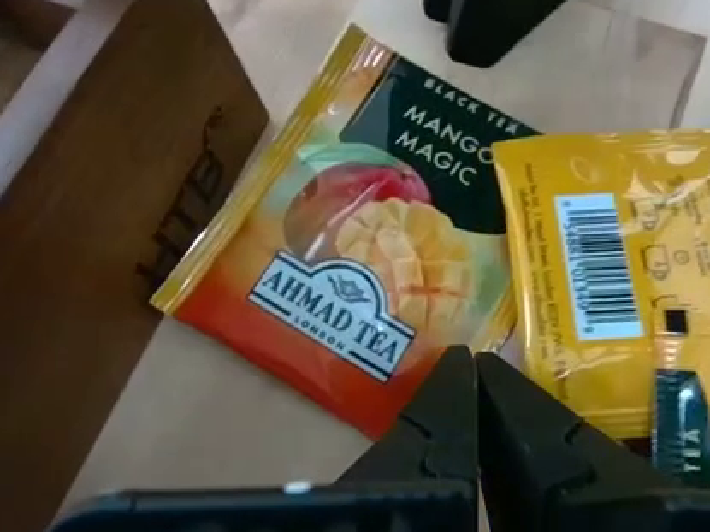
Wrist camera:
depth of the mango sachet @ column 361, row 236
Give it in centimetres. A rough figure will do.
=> 11 centimetres
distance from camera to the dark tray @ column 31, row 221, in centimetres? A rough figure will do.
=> 9 centimetres
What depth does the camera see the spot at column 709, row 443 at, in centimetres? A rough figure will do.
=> 8 centimetres
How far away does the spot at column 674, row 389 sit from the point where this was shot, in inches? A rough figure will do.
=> 3 inches
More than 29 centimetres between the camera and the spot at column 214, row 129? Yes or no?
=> no
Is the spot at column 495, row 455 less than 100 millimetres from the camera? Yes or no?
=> yes
